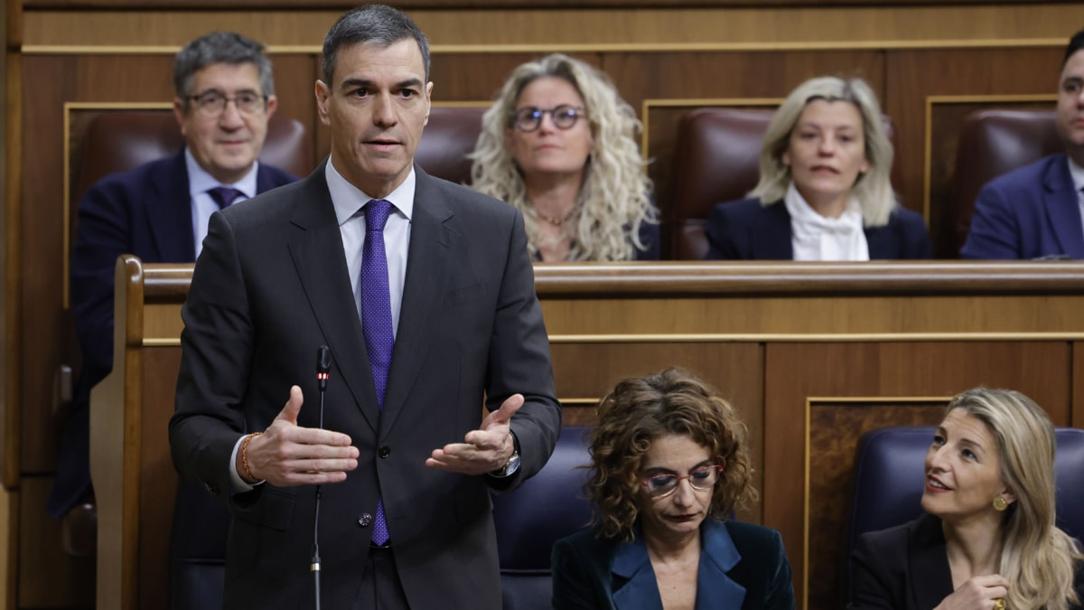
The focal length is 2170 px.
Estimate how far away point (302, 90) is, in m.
4.56
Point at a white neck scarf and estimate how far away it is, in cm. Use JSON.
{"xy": [825, 231], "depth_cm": 430.9}
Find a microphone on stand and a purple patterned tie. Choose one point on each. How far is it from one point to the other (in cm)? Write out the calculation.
Microphone on stand: pixel (315, 514), depth ≈ 267.8 cm
Purple patterned tie: pixel (376, 323), depth ≈ 282.0 cm
Difference in the image plane ≈ 24.4 cm
Depth difference = 282.0 − 267.8 = 14.2 cm
Distance = √(difference in the image plane² + depth difference²) = √(24.4² + 14.2²) = 28.2 cm
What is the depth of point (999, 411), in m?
3.36
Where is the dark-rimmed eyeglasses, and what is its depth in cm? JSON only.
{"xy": [674, 480], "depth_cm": 323.0}
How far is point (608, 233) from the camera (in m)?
4.24
